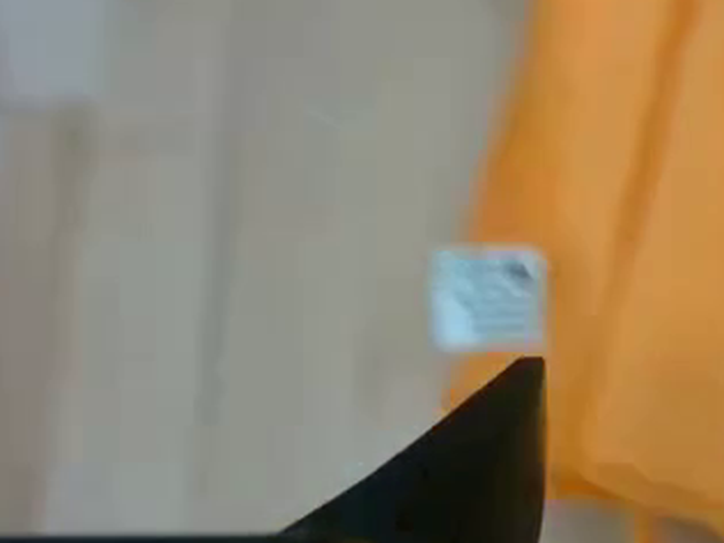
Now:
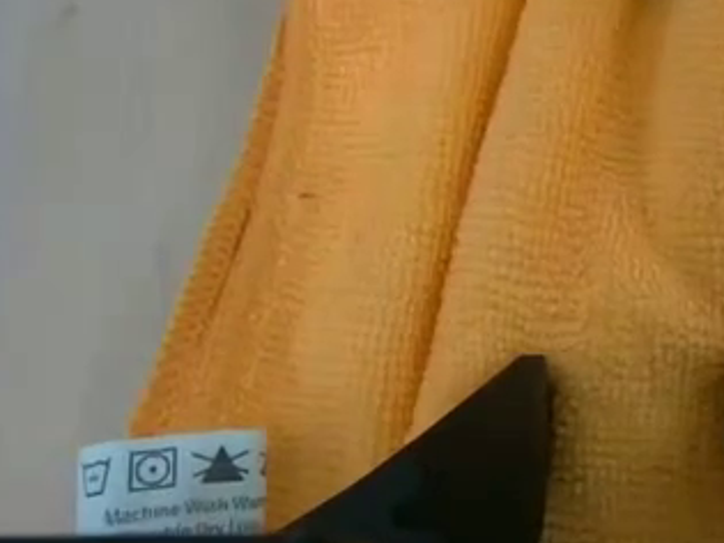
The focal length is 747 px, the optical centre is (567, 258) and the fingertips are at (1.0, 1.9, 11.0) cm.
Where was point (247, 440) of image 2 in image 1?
[534, 259]
